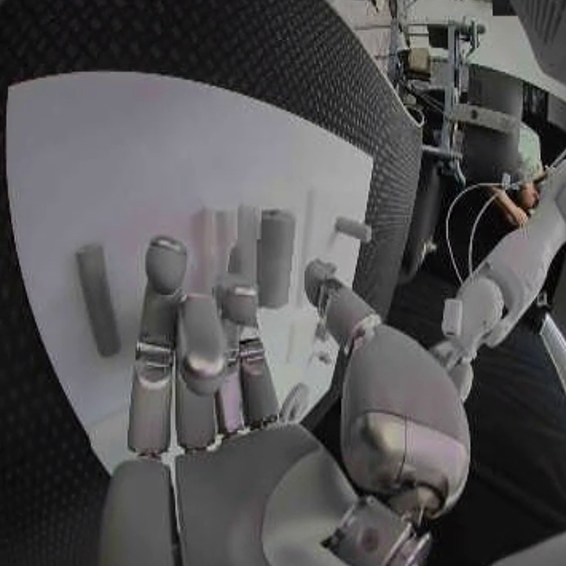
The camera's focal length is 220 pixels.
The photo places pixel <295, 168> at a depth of 0.18 meters.
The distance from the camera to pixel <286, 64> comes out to 0.15 meters.
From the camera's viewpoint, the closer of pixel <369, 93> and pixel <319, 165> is pixel <319, 165>.
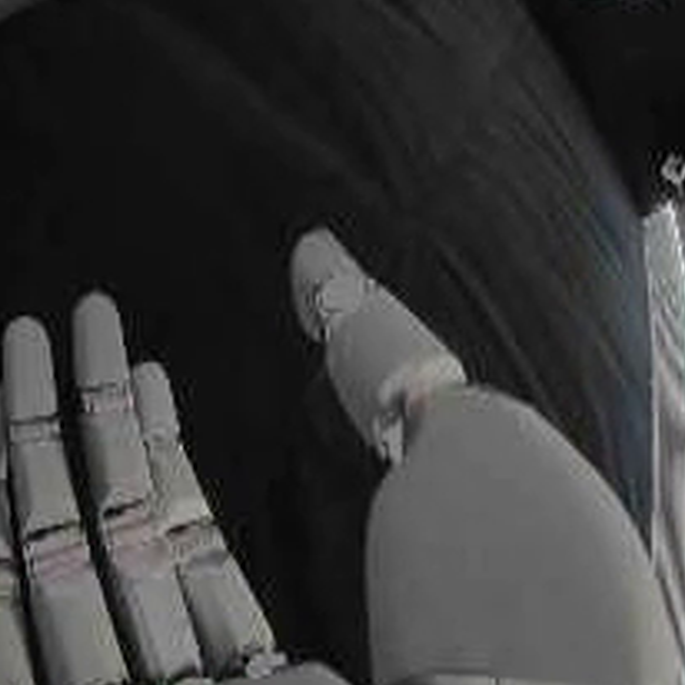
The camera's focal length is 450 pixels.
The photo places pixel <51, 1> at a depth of 0.24 meters.
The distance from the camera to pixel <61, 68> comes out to 0.25 meters.
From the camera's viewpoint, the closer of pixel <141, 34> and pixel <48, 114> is pixel <48, 114>.
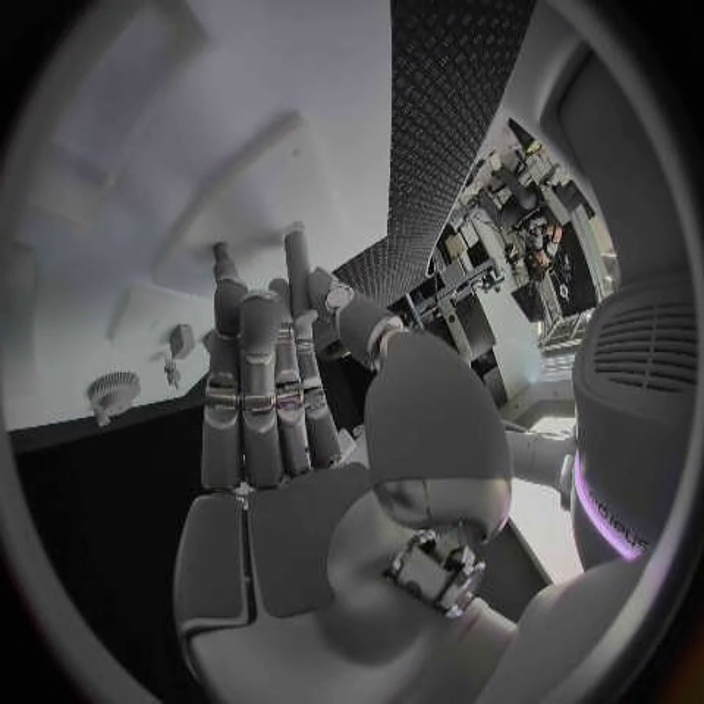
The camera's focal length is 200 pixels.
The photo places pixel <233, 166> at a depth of 0.07 meters.
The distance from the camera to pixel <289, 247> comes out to 0.12 meters.
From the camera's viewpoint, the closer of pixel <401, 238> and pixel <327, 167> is pixel <327, 167>.
